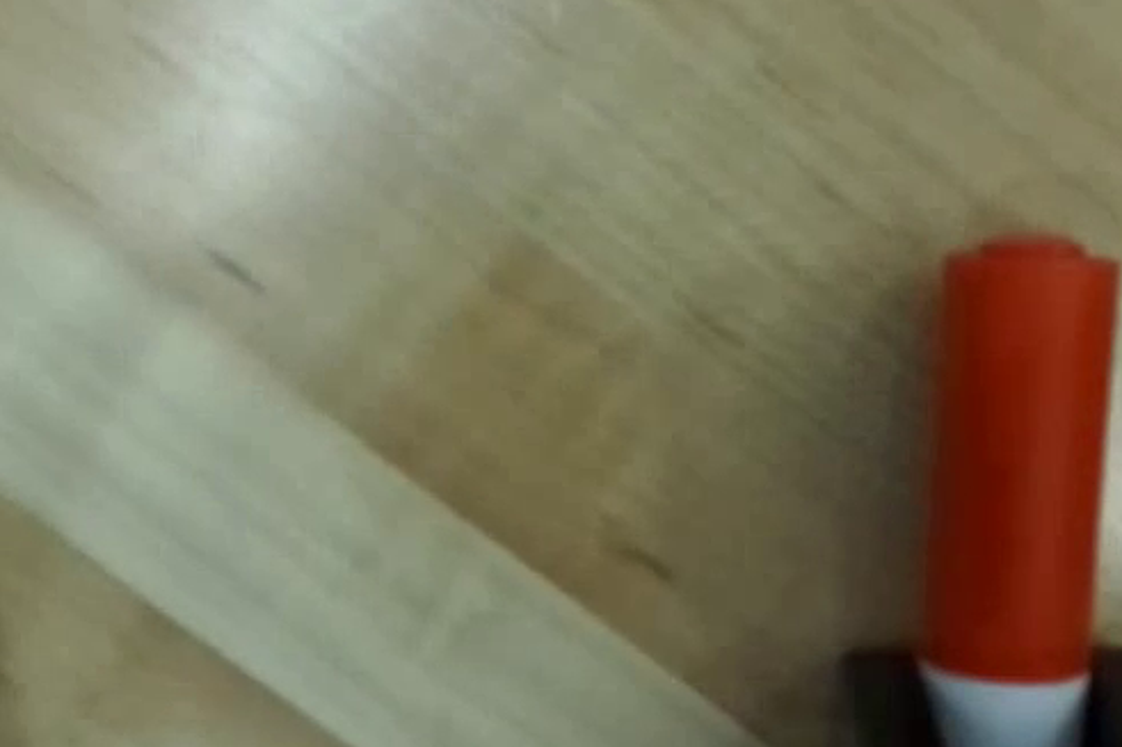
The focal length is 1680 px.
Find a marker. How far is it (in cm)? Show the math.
Location: (1029, 291)
Edge pixels: (926, 597), (1092, 608)
Span in pixels = √((1092 - 926)² + (608 - 597)²) = 166 px
Real span ≈ 1.5 cm
Depth = focal length · real span / span in pixels = 1680 · 1.5 / 166 = 15.2 cm
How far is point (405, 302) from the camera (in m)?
0.167
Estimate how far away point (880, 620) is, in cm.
17.3
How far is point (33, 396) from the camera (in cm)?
17.0
